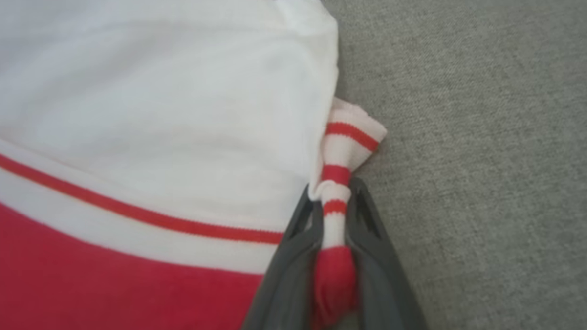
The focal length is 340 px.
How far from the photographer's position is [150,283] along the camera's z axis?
9.5cm

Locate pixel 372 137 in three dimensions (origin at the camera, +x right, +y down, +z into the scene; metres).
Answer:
(0.025, -0.008, 0.102)

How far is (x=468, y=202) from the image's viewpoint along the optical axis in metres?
0.088

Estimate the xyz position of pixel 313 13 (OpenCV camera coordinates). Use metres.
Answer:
(0.007, -0.059, 0.128)

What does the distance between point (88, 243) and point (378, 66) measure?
0.358 ft

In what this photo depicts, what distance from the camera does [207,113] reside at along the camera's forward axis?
117mm

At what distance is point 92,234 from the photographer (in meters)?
0.106

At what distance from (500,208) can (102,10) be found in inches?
6.22

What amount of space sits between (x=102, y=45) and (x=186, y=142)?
0.180 feet

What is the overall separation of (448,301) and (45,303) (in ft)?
0.344

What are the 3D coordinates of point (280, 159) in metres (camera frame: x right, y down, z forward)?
(-0.004, -0.002, 0.105)

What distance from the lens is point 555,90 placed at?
0.098m

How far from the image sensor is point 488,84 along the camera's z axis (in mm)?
105

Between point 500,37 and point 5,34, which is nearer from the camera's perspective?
point 500,37

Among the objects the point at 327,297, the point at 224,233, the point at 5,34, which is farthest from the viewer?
the point at 5,34

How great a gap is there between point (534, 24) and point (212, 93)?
0.125 meters

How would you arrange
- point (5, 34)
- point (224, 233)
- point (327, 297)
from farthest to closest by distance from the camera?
point (5, 34), point (224, 233), point (327, 297)

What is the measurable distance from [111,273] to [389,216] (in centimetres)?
7.7

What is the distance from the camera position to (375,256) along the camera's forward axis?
0.070m

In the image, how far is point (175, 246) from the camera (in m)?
0.098

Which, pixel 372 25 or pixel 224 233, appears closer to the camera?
pixel 224 233

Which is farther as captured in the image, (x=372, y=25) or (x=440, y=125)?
(x=372, y=25)

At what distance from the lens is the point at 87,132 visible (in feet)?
0.398
